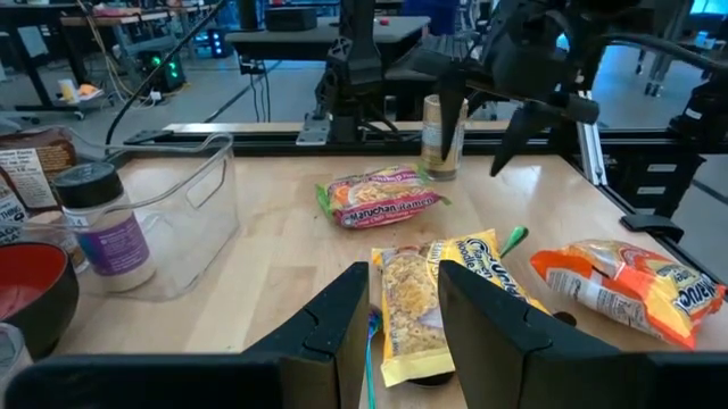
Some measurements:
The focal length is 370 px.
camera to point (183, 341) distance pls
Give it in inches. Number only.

11.6

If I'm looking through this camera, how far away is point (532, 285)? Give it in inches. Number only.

13.7

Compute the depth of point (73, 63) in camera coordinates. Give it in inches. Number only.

136.2

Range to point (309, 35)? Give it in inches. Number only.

36.3

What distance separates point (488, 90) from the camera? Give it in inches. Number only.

13.5

